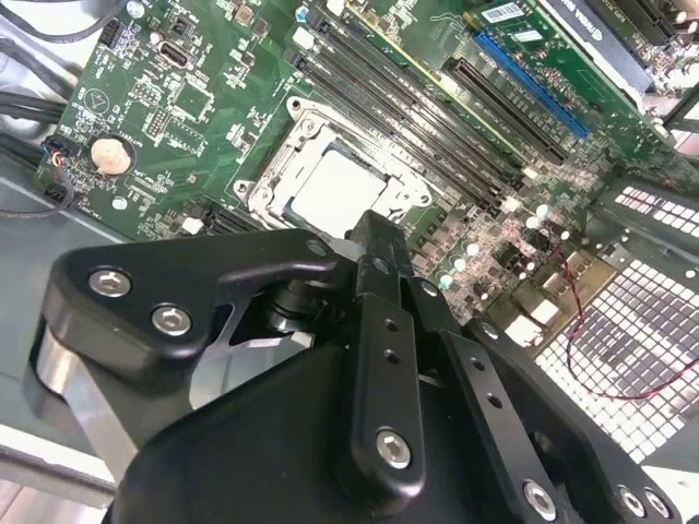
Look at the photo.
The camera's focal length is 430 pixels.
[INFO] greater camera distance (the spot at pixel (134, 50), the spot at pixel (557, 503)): the spot at pixel (134, 50)
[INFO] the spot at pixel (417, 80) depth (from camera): 238 mm
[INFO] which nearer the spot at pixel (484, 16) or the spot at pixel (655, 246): the spot at pixel (484, 16)
